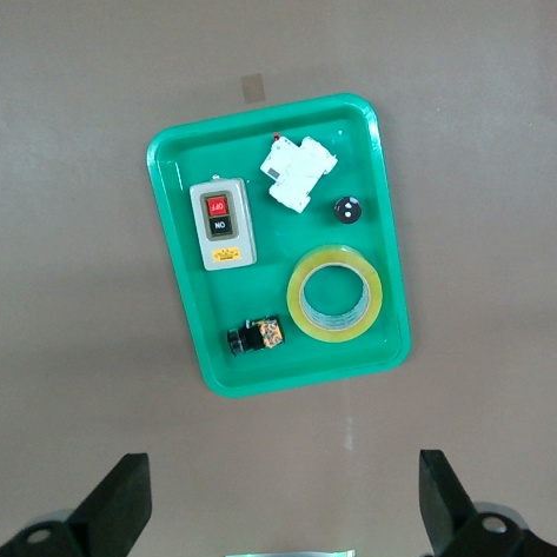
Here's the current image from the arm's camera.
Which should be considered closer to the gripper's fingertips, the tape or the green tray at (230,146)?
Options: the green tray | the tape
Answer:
the tape
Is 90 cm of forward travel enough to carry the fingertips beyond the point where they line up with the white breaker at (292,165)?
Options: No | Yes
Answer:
Yes
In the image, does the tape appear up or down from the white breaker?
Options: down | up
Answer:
down
